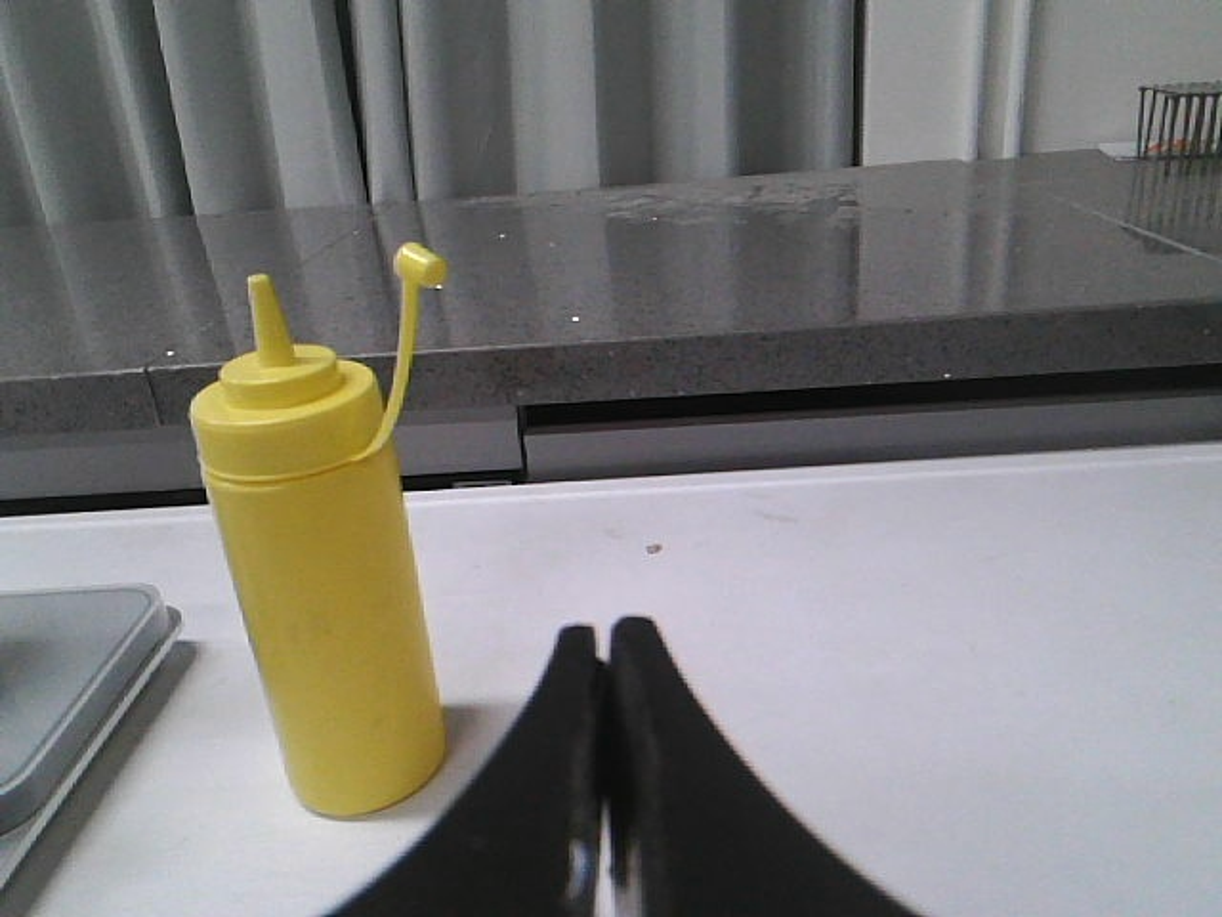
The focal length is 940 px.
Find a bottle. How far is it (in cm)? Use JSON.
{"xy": [294, 444], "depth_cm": 29.8}
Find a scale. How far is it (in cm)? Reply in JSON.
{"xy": [83, 650], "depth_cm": 41.5}
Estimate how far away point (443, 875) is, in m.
0.065
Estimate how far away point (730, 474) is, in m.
0.604
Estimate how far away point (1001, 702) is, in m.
0.391
